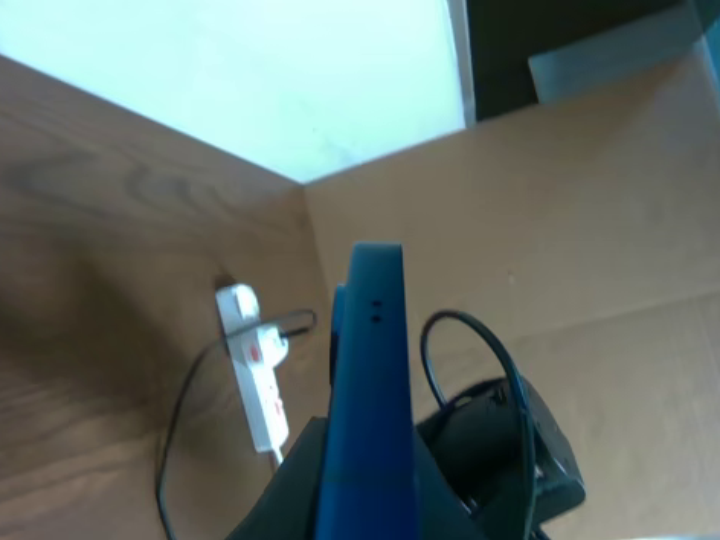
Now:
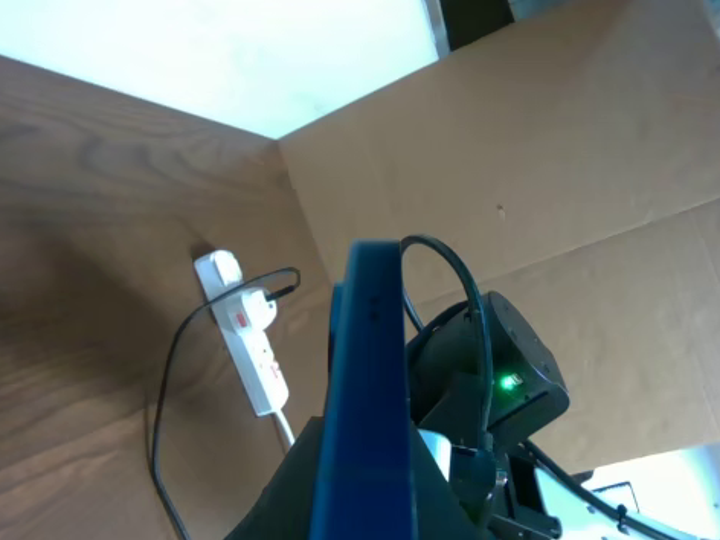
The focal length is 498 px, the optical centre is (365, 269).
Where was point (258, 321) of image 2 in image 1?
[269, 357]
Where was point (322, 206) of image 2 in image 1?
[339, 252]
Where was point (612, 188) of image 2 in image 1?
[620, 267]
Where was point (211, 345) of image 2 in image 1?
[222, 376]
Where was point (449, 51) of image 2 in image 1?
[475, 121]
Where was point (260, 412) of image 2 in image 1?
[259, 448]
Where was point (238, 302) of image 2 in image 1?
[254, 338]
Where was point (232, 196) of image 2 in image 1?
[257, 233]
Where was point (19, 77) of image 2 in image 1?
[87, 107]
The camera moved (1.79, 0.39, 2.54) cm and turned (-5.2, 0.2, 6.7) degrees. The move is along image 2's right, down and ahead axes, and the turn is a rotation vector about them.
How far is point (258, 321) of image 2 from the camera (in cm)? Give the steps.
Same point in image 1: (269, 357)
Lens distortion: small
With the camera's turn undone = (269, 357) rotated by (5.2, -0.2, -6.7) degrees = (277, 322)
Disparity in x = 277 - 258 = 19 px
Pixels from centre = 277 - 365 = -88 px
Depth = (focal length · move right - pixels from centre · move ahead) / disparity = (498 · 1.79 - (-88) · 2.54) / 19 = (891.42 - (-223.52)) / 19 = 1114.94 / 19 = 58.7 cm
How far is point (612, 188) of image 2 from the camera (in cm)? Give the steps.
Same point in image 1: (620, 267)
Lens distortion: small
With the camera's turn undone = (620, 267) rotated by (5.2, -0.2, -6.7) degrees = (615, 192)
Disparity in y = 192 - 188 = 4 px, too small to triangulate
Depth by eye ≈ 83.6 cm
